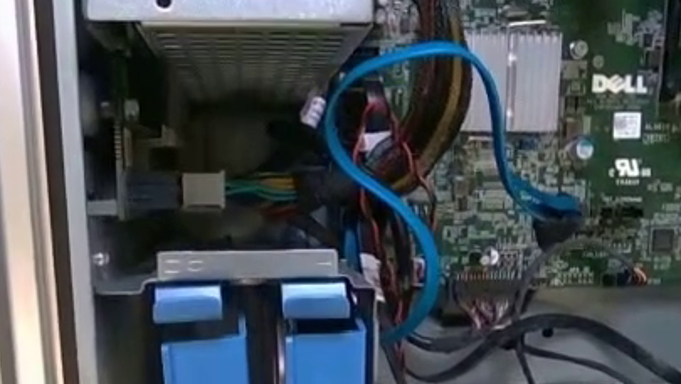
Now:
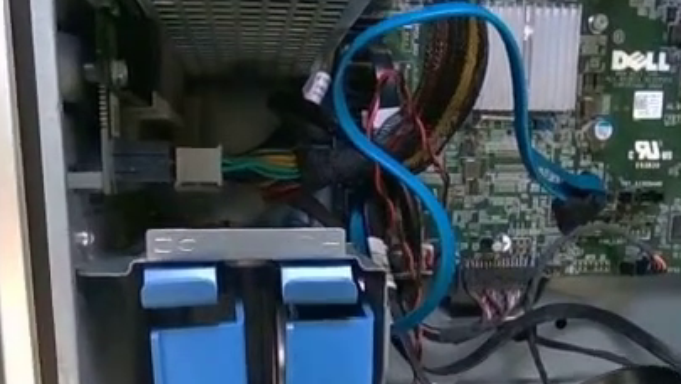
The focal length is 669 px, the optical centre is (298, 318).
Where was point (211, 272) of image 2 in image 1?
[216, 290]
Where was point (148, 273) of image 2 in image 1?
[159, 292]
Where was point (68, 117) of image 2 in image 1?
[87, 151]
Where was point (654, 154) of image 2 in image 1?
[634, 171]
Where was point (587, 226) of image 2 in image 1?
[570, 240]
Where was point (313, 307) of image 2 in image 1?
[310, 321]
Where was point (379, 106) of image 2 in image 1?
[369, 134]
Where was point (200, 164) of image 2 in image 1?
[205, 188]
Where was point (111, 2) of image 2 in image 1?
[124, 45]
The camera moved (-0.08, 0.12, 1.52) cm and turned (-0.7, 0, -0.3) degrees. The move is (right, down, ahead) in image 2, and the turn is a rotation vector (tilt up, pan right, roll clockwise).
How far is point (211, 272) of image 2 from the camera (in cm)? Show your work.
Match in image 1: (216, 290)
Lens distortion: small
With the camera's turn undone = (216, 290) rotated by (0.7, 0, 0.3) degrees = (216, 281)
Disparity in y = 281 - 272 = 9 px, too small to triangulate
Estimated depth: about 14.6 cm
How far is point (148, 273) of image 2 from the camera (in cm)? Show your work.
Match in image 1: (159, 292)
Lens distortion: small
With the camera's turn undone = (159, 292) rotated by (0.7, 0, 0.3) degrees = (159, 283)
Disparity in x = 159 - 148 = 11 px
Pixels from centre = 159 - 298 = -139 px
Depth = (focal length * move right - pixels from centre * move ahead) / disparity = (669 * (-0.08) - (-139) * 1.52) / 11 = (-53.52 - (-211.28)) / 11 = 157.76 / 11 = 14.3 cm
